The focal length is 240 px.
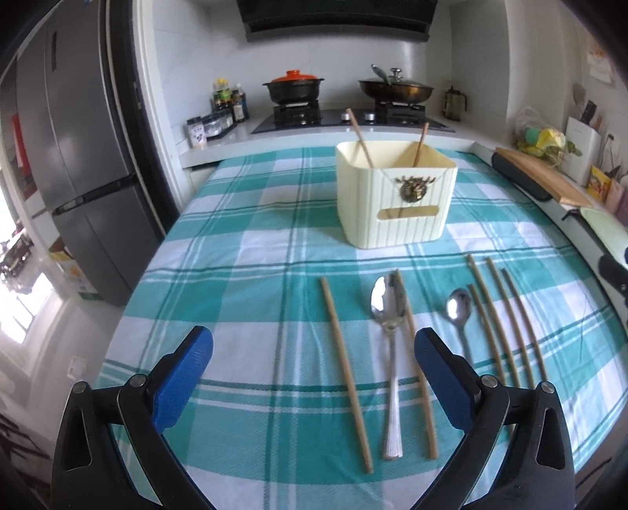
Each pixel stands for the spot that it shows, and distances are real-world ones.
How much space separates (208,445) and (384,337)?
0.704ft

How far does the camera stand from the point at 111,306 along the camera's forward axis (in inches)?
48.59

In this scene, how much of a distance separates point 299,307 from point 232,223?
9.21 inches

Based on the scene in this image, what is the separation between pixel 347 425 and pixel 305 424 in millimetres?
38

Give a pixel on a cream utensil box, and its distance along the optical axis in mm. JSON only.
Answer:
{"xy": [395, 196], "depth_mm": 293}

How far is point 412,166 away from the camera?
368mm

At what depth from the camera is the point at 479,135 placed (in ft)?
2.402

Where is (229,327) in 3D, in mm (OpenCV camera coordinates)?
(-98, 80, 268)

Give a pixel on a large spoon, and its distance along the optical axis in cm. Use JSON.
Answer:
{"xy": [389, 314], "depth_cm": 25.5}

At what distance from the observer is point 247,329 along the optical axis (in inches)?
10.43

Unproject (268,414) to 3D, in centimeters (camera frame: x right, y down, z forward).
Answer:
(-4.1, 14.5, 19.1)

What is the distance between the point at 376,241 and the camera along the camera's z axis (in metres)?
0.343

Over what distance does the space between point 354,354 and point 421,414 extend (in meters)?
0.095

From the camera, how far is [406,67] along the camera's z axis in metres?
0.907

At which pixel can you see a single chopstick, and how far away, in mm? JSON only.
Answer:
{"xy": [345, 363], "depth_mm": 225}

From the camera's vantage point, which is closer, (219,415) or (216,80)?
(219,415)

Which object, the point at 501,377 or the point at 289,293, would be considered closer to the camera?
the point at 501,377

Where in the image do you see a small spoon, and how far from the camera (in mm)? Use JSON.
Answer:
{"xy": [458, 310], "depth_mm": 242}

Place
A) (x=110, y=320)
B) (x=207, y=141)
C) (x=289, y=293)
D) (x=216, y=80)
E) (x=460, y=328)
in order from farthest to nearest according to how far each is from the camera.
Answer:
(x=110, y=320) → (x=216, y=80) → (x=207, y=141) → (x=289, y=293) → (x=460, y=328)

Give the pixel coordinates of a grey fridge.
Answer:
[79, 157]

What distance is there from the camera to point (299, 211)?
44.2 cm

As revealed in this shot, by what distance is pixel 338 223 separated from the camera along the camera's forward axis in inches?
15.96
